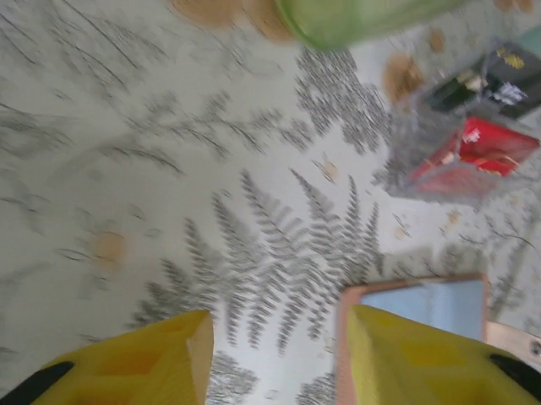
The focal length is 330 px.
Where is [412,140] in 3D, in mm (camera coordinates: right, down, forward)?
(91, -41, 214)

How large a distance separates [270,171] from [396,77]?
122mm

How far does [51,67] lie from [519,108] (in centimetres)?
25.8

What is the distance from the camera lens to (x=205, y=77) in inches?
6.30

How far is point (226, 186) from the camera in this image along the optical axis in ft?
0.542

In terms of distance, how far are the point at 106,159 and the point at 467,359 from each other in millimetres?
141

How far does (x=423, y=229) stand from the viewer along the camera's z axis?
24.1 centimetres

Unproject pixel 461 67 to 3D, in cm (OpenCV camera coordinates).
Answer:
(10.8, -7.8, 18.8)

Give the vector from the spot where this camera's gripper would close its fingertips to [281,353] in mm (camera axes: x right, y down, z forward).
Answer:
(2, 49, 87)

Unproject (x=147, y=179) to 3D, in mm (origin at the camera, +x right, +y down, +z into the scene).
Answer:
(-56, -11, 147)

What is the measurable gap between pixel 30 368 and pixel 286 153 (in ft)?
0.483

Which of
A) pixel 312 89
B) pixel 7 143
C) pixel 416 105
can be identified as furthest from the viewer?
pixel 416 105

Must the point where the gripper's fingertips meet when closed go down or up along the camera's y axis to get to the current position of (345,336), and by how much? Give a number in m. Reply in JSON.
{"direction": "down", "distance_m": 0.049}

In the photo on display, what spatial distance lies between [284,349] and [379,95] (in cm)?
17.0

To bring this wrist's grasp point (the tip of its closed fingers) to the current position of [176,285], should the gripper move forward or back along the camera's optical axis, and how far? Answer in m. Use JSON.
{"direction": "forward", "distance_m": 0.060}

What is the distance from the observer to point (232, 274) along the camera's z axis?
16.7cm

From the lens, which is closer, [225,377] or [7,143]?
[7,143]

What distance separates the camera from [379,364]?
0.215 feet

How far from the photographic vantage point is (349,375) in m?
0.204

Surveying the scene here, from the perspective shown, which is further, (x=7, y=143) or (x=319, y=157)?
(x=319, y=157)

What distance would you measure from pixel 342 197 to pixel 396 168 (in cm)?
5.0

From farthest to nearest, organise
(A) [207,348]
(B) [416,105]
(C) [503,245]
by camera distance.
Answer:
(C) [503,245], (B) [416,105], (A) [207,348]

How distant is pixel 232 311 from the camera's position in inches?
6.58

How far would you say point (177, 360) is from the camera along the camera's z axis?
6.5 cm

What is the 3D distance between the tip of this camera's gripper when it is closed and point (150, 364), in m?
0.037

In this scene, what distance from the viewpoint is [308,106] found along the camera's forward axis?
190 mm

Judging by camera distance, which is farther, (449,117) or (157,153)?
(449,117)
